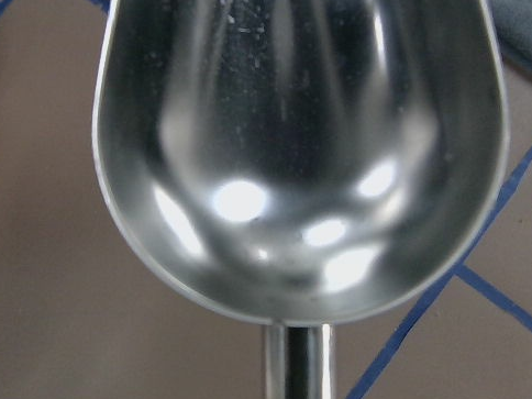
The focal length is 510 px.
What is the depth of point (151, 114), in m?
0.15
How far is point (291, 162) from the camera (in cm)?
15.0
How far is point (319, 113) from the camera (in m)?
0.15
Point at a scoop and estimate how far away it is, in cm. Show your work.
Location: (301, 132)
Edges: (98, 175), (501, 175)
Apparent span = 501 − 98 = 403 px
Actual span ≈ 11.4 cm
Distance from the camera = focal length × actual span ÷ apparent span = 510 × 11.4 ÷ 403 = 14.4 cm
